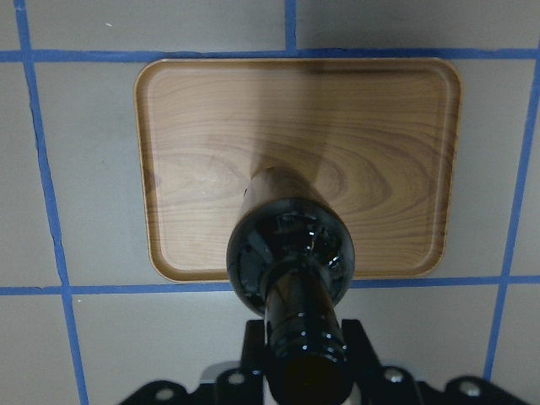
Input: Depth comparison between the spot at pixel (269, 305) and the spot at pixel (453, 252): which is farther? Tell me briefly.
Output: The spot at pixel (453, 252), I'd say.
Input: What's the depth to the spot at pixel (472, 54)? Answer in a sentence.
Output: The spot at pixel (472, 54) sits about 14.6 inches away.
Input: Compute the depth of the spot at pixel (425, 218) in camera coordinates. Tell me briefly.
Output: About 16.2 inches from the camera.
